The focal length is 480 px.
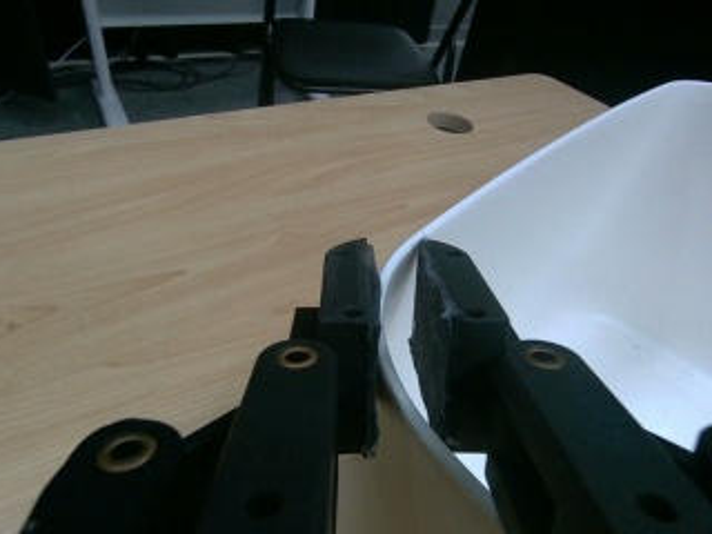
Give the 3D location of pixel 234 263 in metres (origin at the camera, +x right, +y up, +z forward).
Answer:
(-0.077, 0.002, 0.305)

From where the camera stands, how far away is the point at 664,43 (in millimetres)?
1023

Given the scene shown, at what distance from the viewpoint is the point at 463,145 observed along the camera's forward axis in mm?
476

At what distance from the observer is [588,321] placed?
0.932ft

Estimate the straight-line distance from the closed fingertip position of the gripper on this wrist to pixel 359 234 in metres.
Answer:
0.234

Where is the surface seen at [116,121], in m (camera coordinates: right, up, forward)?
(-0.778, 0.473, 1.547)

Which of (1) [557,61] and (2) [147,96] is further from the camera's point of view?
(2) [147,96]

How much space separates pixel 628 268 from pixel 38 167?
1.330ft

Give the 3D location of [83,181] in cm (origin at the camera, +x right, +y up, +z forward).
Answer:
(-19.9, 6.3, 34.7)

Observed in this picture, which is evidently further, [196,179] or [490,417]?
[196,179]

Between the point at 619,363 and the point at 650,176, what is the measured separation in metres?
0.102

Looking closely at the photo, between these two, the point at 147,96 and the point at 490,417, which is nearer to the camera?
the point at 490,417

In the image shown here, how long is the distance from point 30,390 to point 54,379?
11 mm

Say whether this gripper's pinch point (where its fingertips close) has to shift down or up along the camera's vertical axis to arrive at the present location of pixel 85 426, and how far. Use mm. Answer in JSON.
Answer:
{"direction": "down", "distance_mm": 64}

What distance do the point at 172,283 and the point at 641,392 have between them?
26.7 centimetres

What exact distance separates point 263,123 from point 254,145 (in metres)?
0.043

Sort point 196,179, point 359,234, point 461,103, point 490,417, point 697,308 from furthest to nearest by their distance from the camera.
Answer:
point 461,103
point 196,179
point 359,234
point 697,308
point 490,417

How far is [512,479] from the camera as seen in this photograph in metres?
0.068

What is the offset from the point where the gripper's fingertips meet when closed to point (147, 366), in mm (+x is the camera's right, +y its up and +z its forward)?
(-113, -42, 127)

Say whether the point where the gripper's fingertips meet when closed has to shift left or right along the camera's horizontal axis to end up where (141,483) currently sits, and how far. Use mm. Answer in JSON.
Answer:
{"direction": "left", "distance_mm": 32}

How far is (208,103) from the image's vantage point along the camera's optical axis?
1.771 meters

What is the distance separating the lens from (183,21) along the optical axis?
170.0cm

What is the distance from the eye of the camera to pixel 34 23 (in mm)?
1243

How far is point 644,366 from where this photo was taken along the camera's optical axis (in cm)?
27.0

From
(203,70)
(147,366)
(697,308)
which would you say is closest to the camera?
(147,366)

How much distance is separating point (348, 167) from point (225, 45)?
198.2 cm

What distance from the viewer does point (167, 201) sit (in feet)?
1.127
